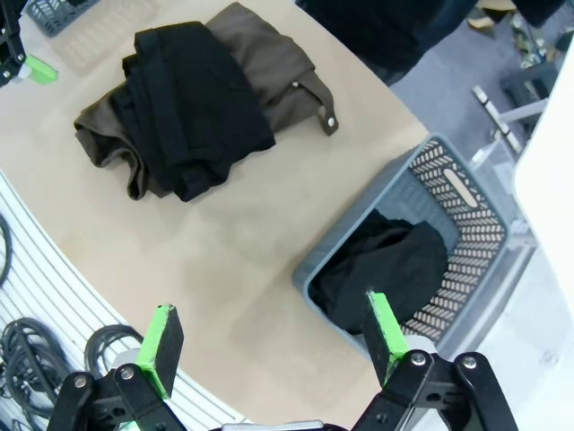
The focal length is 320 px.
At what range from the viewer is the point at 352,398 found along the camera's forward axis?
514mm

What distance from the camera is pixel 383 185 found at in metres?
0.413

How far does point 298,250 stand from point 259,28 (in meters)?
0.348

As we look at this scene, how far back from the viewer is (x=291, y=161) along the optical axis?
1.662 ft

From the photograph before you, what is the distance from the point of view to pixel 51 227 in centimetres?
43.0

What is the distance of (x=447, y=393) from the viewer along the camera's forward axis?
8.4cm

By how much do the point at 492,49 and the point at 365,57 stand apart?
1.871 m

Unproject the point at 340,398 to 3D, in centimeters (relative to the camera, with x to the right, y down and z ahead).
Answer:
(9.4, 30.6, 50.9)

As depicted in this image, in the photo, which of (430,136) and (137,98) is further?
(430,136)

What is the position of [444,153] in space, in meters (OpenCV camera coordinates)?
(0.235, -0.104, 0.441)

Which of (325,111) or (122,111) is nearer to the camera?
(122,111)

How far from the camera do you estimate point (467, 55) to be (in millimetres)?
1672

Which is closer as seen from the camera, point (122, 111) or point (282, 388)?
point (122, 111)

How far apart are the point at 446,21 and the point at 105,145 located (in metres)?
0.606

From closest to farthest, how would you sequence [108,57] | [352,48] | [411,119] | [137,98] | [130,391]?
[130,391], [137,98], [108,57], [411,119], [352,48]

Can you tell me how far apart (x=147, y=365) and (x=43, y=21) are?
2.049ft

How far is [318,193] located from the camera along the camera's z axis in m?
0.513

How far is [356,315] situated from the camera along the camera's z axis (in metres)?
0.381

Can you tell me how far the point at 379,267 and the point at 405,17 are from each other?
454 mm

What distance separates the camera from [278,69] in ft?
1.402

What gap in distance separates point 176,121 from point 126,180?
167 millimetres

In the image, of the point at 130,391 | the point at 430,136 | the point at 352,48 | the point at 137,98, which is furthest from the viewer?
the point at 352,48

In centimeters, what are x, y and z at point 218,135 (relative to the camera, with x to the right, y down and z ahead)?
(-8.1, -10.5, 37.5)
